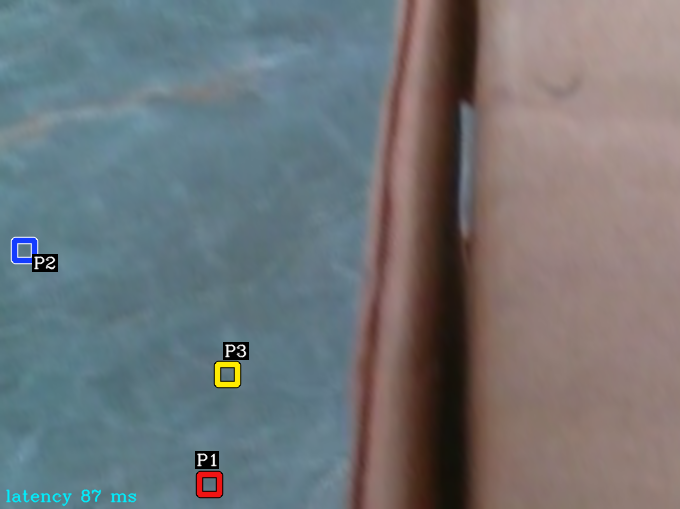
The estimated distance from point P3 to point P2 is 0.05 m.
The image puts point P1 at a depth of 0.21 m.
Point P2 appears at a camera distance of 0.22 m.
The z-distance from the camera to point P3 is 0.22 m.
